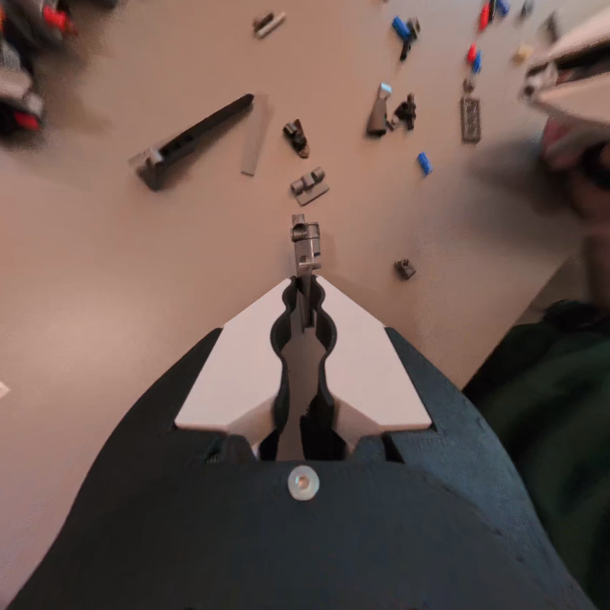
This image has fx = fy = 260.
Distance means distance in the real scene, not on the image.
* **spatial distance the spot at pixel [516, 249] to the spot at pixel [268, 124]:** 22 centimeters
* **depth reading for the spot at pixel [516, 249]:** 22 centimeters
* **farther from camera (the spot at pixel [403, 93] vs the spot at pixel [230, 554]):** the spot at pixel [403, 93]
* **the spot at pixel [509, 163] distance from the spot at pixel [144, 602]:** 31 centimeters
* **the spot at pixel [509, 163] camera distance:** 21 centimeters
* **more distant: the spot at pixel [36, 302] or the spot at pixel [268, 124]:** the spot at pixel [268, 124]
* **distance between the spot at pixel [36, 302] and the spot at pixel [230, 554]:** 17 centimeters
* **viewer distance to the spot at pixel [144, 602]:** 4 centimeters
